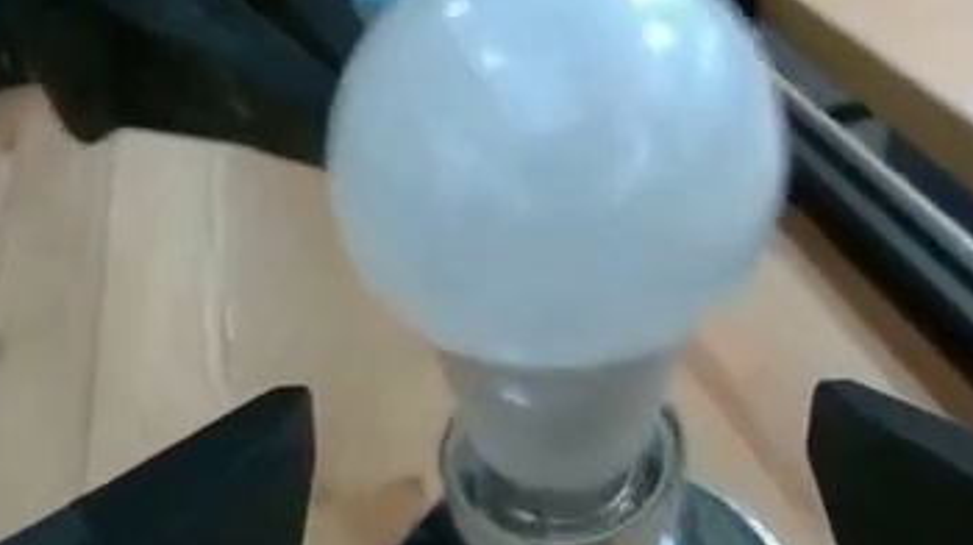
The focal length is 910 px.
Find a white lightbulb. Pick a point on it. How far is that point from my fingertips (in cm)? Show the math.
Where the fingertips would meet: at (590, 420), depth ≈ 10.9 cm
White lightbulb: at (560, 162), depth ≈ 8.9 cm
Forward = object depth - fingertip depth = 8.9 - 10.9 = -2.0 cm
Right of the fingertips ≈ -0.5 cm
Down from the fingertips ≈ -2.9 cm
Total distance = sqrt(forward^2 + right^2 + down^2) = sqrt((-2.0)^2 + (-0.5)^2 + (-2.9)^2) = 3.6 cm
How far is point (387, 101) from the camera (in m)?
0.096
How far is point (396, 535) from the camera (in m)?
0.229
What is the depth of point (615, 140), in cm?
8.9
